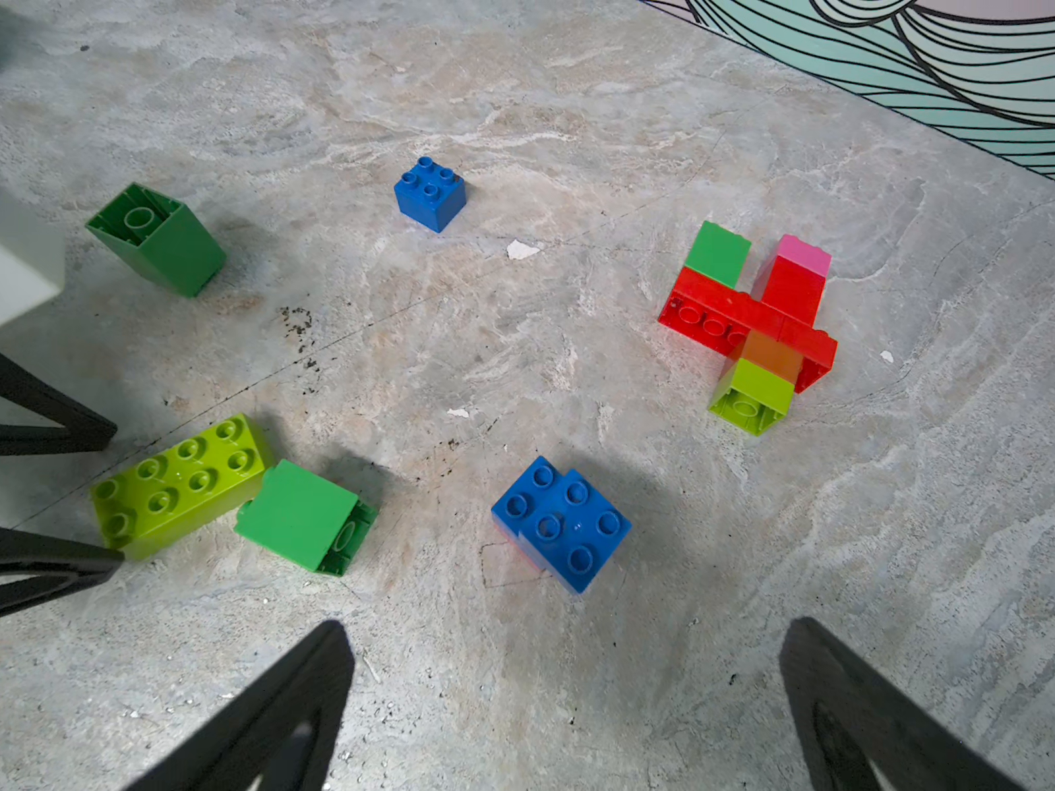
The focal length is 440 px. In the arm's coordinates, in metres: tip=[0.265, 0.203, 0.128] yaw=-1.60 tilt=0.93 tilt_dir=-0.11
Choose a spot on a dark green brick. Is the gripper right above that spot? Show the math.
Dark green brick: pixel (158, 236)
Going straight down, the gripper lands at: (529, 635)
Offset right in the image ≈ -0.199 m
Offset up in the image ≈ 0.168 m
Image right, in the arm's axes = (cos(yaw), sin(yaw)) = (cos(-1.60), sin(-1.60)) = (-0.029, -1.000)
Image up, in the arm's axes = (-sin(yaw), cos(yaw)) = (1.000, -0.029)
Move = offset right × image right + offset up × image up = -0.199 × (-0.029, -1.000) + 0.168 × (1.000, -0.029) = (0.174, 0.194) m
Target = tip + move = (0.265, 0.203) + (0.174, 0.194) = (0.439, 0.397) m
Length of the move = √(0.174² + 0.194²) = 0.261 m
Lined up (within 0.02 m)? 0.261 ≥ 0.02, so no
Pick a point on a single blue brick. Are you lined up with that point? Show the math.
Single blue brick: pixel (428, 193)
Going straight down, the gripper lands at: (529, 635)
Offset right in the image ≈ -0.074 m
Offset up in the image ≈ 0.231 m
Image right, in the arm's axes = (cos(yaw), sin(yaw)) = (cos(-1.60), sin(-1.60)) = (-0.029, -1.000)
Image up, in the arm's axes = (-sin(yaw), cos(yaw)) = (1.000, -0.029)
Move = offset right × image right + offset up × image up = -0.074 × (-0.029, -1.000) + 0.231 × (1.000, -0.029) = (0.233, 0.067) m
Target = tip + move = (0.265, 0.203) + (0.233, 0.067) = (0.498, 0.270) m
Length of the move = √(0.233² + 0.067²) = 0.242 m
Lined up (within 0.02 m)? 0.242 ≥ 0.02, so no
